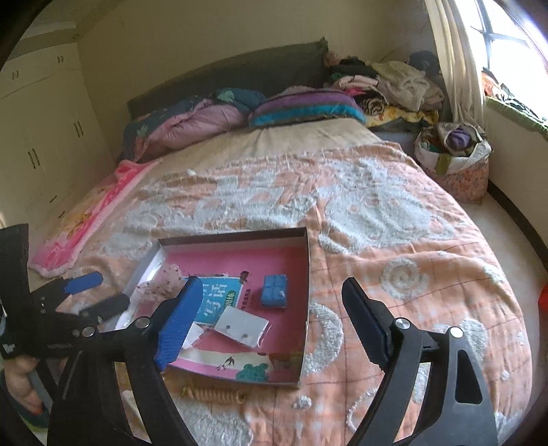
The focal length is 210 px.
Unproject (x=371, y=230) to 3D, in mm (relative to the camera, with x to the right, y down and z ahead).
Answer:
(171, 10, 336)

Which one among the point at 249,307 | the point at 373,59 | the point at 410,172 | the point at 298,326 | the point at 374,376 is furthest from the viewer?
the point at 373,59

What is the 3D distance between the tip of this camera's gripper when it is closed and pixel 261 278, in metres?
0.184

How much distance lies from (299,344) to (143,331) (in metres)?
0.193

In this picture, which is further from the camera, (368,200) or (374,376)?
(368,200)

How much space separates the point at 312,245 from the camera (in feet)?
1.098

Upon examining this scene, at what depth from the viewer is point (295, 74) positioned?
4.999 feet

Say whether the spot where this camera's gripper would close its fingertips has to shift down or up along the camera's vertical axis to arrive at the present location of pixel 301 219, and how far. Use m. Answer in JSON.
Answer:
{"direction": "up", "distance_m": 0.047}

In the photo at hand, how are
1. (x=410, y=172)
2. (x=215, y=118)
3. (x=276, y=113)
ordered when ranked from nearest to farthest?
(x=410, y=172), (x=276, y=113), (x=215, y=118)

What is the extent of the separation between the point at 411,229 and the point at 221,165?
0.639 m

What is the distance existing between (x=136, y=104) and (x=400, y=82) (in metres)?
2.554

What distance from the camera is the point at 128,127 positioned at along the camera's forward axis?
3.711 feet

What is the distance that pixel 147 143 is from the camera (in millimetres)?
1097

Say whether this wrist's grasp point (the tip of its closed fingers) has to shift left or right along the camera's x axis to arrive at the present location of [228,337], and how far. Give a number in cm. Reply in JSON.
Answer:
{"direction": "left", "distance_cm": 5.7}

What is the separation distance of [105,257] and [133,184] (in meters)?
0.606

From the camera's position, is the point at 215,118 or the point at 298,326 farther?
the point at 215,118

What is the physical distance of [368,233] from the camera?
33.4 cm

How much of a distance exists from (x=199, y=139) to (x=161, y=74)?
1405 mm

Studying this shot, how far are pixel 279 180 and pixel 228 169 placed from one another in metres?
0.211

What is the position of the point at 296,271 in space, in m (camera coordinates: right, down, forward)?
(0.035, 0.068, 0.301)

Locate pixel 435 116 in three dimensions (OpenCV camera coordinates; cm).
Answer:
(122.7, -81.7, 106.0)

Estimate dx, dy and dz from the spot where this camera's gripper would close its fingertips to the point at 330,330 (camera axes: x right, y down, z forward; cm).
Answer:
(6.8, 8.8, 9.2)

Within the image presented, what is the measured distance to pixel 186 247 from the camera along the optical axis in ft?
1.260

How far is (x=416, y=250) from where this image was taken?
27.0 cm

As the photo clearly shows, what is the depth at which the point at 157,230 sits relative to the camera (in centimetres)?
47.3

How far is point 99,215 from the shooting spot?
2.190 feet

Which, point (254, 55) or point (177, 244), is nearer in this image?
point (177, 244)
